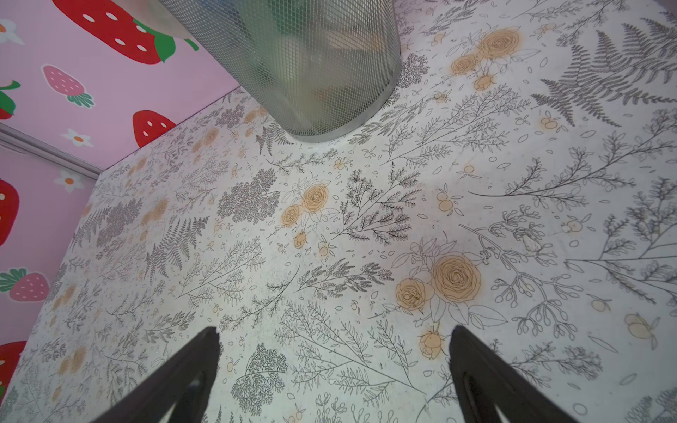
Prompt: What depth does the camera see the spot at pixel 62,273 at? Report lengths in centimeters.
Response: 57.3 centimeters.

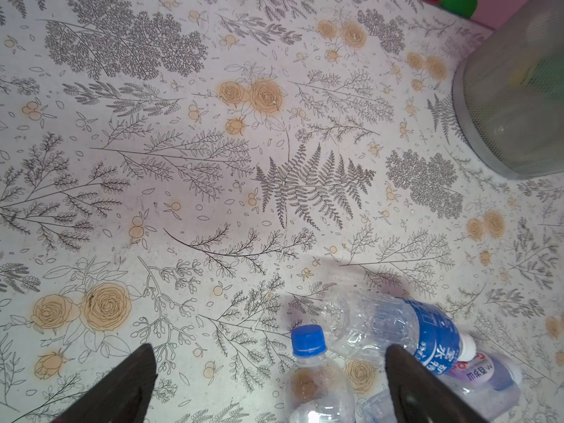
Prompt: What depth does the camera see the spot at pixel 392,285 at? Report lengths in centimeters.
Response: 28.3 centimeters.

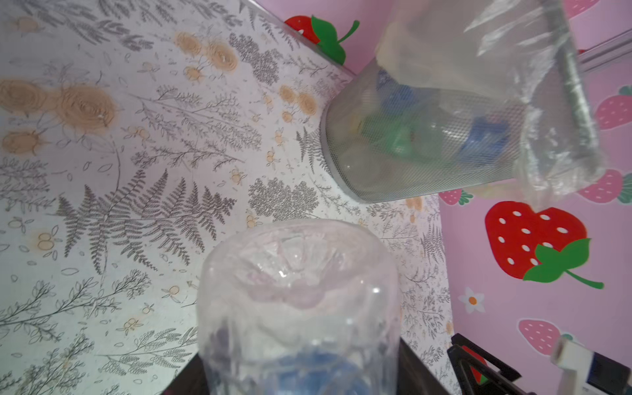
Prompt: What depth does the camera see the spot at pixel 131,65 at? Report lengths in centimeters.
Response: 24.4 centimeters.

